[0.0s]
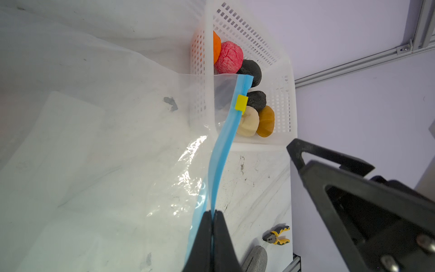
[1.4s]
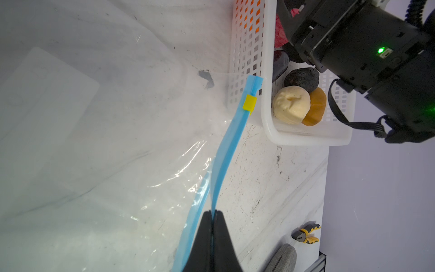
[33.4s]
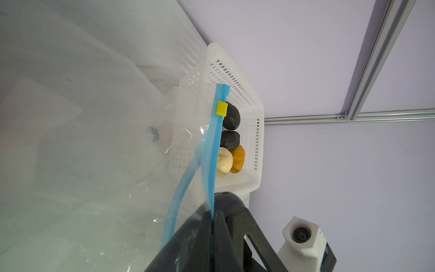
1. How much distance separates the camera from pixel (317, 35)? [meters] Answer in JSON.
{"answer_m": 0.377}
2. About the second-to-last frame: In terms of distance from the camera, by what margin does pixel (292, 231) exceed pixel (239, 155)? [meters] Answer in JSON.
{"answer_m": 0.141}
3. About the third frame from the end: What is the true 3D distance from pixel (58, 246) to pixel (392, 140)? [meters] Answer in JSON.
{"answer_m": 0.855}
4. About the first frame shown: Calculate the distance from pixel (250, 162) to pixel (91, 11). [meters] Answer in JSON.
{"answer_m": 0.444}
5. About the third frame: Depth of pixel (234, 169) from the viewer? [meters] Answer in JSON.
{"answer_m": 0.457}
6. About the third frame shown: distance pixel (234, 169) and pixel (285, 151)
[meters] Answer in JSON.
{"answer_m": 0.418}
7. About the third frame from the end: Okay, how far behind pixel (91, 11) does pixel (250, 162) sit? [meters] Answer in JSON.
{"answer_m": 0.242}
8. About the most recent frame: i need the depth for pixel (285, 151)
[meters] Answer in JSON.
{"answer_m": 0.756}
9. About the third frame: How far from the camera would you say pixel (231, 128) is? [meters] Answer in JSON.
{"answer_m": 0.456}
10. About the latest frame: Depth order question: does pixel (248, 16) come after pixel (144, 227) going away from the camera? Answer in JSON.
{"answer": true}
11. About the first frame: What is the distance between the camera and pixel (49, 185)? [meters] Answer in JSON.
{"answer_m": 0.175}
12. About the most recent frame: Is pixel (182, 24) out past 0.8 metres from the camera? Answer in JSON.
{"answer": false}
